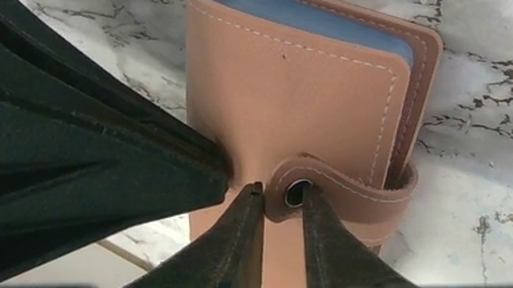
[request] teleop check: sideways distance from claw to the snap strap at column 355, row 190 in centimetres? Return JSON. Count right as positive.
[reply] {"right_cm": 1.9}
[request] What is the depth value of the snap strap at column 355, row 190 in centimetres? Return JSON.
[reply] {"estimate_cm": 14.2}
